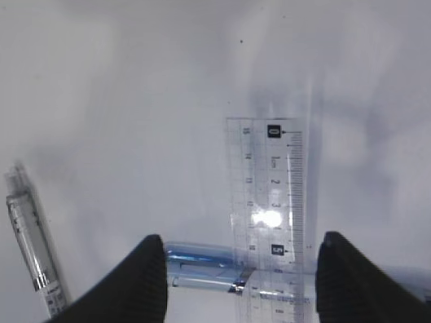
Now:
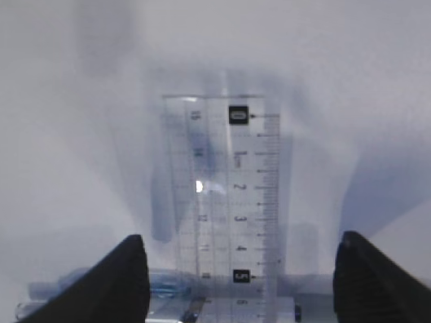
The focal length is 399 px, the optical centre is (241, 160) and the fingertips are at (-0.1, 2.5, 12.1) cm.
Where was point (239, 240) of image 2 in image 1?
[275, 221]
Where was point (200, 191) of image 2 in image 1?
[248, 184]
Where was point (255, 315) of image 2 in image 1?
[288, 282]
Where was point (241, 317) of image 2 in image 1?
[278, 283]
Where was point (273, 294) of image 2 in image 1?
[301, 266]
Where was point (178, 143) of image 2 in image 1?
[234, 149]
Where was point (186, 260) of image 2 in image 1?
[238, 235]
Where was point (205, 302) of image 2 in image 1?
[252, 269]
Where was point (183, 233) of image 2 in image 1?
[237, 214]
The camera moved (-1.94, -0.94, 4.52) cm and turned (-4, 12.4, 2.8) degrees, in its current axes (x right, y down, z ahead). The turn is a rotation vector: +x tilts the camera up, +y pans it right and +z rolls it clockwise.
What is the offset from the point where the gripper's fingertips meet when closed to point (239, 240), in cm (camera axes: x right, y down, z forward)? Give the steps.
Same point in image 1: (275, 221)
Lens distortion: small
Without the rotation = (275, 221) rotated by (4, -12.4, -2.8) degrees = (191, 193)
Disparity in x = 191 - 239 = -48 px
Pixels from centre = 191 - 241 = -50 px
Depth = (focal length * move right - pixels from centre * move ahead) / disparity = (399 * (-1.94) - (-50) * 4.52) / (-48) = (-774.06 - (-226)) / (-48) = -548.06 / (-48) = 11.4 cm
Right of the camera = (x - centre x) * depth / focal length = (239 - 241) * 11.4 / 399 = -0.1 cm
Down from the camera = (y - centre y) * depth / focal length = (240 - 160) * 11.4 / 399 = 2.3 cm
From the fingertips = (right, down, depth) - fingertips = (-0.1, 2.3, 11.4) - (-0.1, 2.5, 12.1) = (0.0, -0.2, -0.7) cm
Between the fingers? yes
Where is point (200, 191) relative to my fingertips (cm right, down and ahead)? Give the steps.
Same point in image 1: (248, 184)
Lens distortion: small
Without the rotation = (248, 184) rotated by (4, -12.4, -2.8) degrees = (161, 158)
Disparity in x = 161 - 200 = -39 px
Pixels from centre = 161 - 241 = -80 px
Depth = (focal length * move right - pixels from centre * move ahead) / disparity = (399 * (-1.94) - (-80) * 4.52) / (-39) = (-774.06 - (-361.6)) / (-39) = -412.46 / (-39) = 10.6 cm
Right of the camera = (x - centre x) * depth / focal length = (200 - 241) * 10.6 / 399 = -1.1 cm
Down from the camera = (y - centre y) * depth / focal length = (191 - 160) * 10.6 / 399 = 0.8 cm
From the fingertips = (right, down, depth) - fingertips = (-1.1, 0.8, 10.6) - (-0.1, 2.5, 12.1) = (-1.0, -1.7, -1.5) cm
Between the fingers? no
